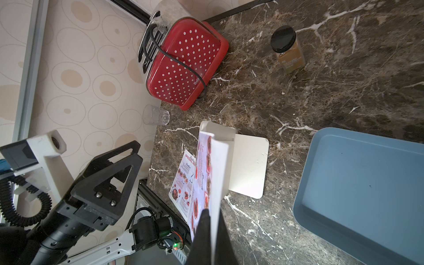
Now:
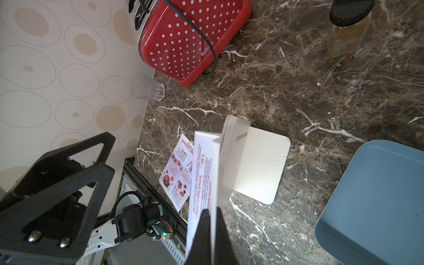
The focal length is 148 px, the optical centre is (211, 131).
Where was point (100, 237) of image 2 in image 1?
[119, 244]
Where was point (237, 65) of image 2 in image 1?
[223, 87]
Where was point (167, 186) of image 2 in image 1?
[175, 199]
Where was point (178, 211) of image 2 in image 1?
[186, 220]
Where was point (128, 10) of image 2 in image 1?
[138, 61]
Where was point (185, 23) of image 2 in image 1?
[178, 64]
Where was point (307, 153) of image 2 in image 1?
[283, 149]
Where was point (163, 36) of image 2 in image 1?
[163, 74]
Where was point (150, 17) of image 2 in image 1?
[153, 63]
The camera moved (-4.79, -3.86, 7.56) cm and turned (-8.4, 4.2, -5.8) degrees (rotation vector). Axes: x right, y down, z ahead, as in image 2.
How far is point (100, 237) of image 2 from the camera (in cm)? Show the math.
Same point in image 1: (119, 244)
Lens distortion: small, but non-square pixels can throw off triangulation
Estimated depth ~ 39.4 cm
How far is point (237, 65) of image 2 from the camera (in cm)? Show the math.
Same point in image 1: (223, 87)
Lens distortion: small
Without the rotation = (223, 87) rotated by (8.4, -4.2, 5.8) degrees = (218, 63)
Parallax in x = 218 - 237 = -19 px
Pixels from centre = 218 - 211 = 7 px
Depth = (focal length * move right - pixels from centre * move ahead) / parallax = (148 * (-4.79) - 7 * 7.56) / (-19) = (-708.92 - 52.92) / (-19) = -761.84 / (-19) = 40.1 cm
